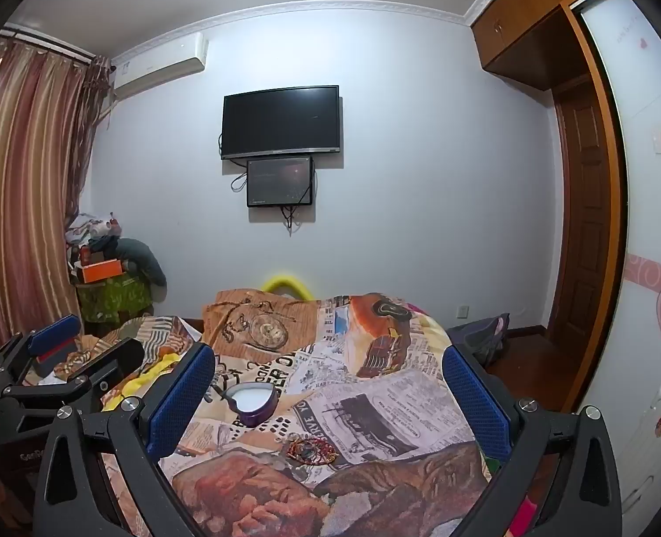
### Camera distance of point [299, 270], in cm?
169.3

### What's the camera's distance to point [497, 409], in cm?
6.5

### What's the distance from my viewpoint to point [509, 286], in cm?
169.5

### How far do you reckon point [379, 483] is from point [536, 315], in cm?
221.6

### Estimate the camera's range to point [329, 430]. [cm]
37.2

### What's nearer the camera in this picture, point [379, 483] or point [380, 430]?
point [379, 483]

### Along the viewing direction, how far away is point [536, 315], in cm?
174.4

